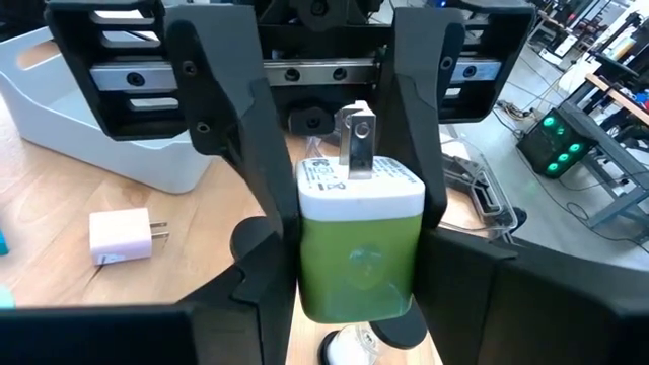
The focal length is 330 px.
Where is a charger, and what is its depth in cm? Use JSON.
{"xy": [123, 237], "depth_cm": 26.9}
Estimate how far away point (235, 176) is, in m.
0.40
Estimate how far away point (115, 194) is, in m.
0.32
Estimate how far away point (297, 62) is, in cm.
13.7
